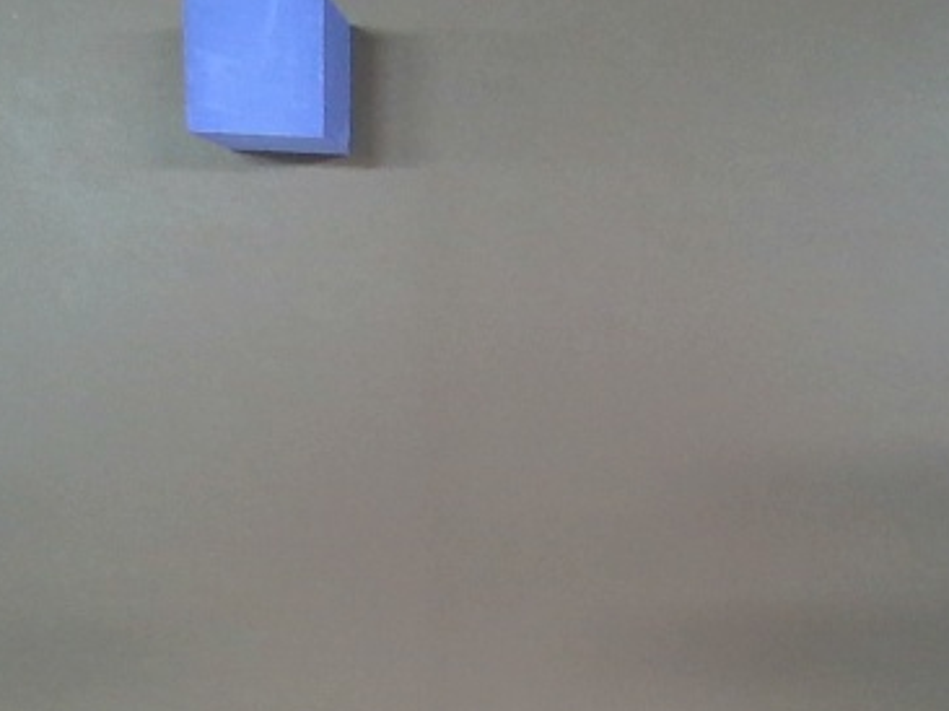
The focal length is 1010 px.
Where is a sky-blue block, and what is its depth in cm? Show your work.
Pixel: (265, 42)
Edges: (187, 70), (348, 70)
Apparent span = 348 - 187 = 161 px
Actual span ≈ 6.9 cm
Depth = focal length × actual span / apparent span = 1010 × 6.9 / 161 = 43.3 cm
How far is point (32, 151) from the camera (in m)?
0.483
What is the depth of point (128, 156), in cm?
48.3
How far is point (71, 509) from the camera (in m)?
0.522
